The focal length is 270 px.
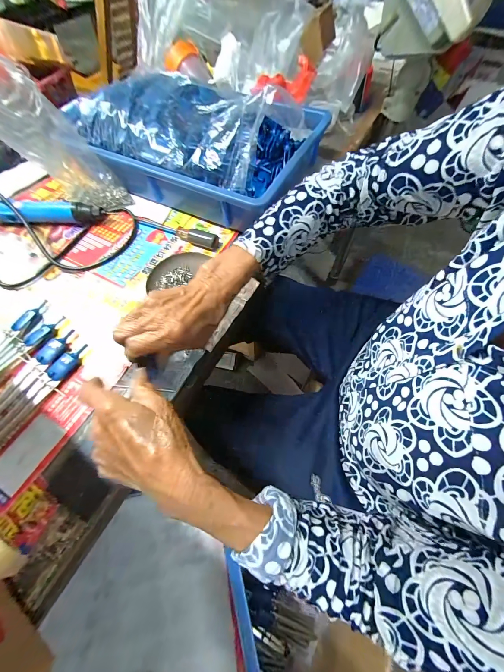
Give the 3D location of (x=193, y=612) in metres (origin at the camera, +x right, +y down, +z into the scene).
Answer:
(-0.074, 0.350, 0.338)

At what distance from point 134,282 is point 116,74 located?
4.708 feet

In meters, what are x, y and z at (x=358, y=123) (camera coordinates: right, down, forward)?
(0.256, -0.508, 0.639)

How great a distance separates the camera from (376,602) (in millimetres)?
191

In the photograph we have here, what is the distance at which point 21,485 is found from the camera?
0.953 ft

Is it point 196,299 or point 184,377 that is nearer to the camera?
point 196,299

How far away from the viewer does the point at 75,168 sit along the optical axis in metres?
0.477

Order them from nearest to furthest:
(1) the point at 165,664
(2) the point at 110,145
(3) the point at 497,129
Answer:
(3) the point at 497,129 → (1) the point at 165,664 → (2) the point at 110,145

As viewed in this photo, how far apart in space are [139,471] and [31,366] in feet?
0.868

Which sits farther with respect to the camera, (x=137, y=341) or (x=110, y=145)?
(x=110, y=145)

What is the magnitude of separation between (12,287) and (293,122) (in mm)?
558

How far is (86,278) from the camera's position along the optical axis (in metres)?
0.426

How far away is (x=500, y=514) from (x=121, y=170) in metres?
0.637

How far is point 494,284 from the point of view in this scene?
0.181m

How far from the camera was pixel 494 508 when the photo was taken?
151mm

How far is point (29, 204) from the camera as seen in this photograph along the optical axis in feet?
1.539

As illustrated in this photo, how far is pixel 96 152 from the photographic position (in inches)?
18.03

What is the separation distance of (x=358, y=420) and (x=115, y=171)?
0.572 m

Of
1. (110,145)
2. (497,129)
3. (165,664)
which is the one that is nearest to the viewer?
(497,129)

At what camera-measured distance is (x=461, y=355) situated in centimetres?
19.0

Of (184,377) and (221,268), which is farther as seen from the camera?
(184,377)

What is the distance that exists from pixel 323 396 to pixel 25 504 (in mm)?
408

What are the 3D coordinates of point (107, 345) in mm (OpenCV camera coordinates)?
(-202, 14, 373)
